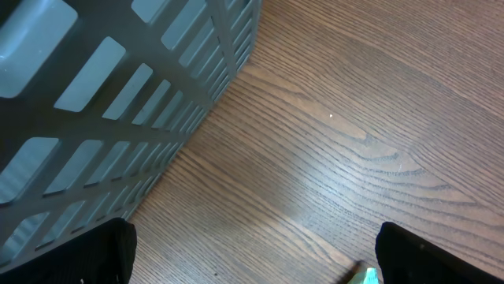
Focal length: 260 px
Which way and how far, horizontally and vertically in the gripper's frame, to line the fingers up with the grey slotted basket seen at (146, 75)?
Left 0.050 m, up 0.048 m.

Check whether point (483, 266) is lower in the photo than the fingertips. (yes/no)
Yes.

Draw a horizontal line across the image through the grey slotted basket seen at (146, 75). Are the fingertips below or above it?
Below.

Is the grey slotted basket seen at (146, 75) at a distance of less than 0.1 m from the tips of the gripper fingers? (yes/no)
Yes.

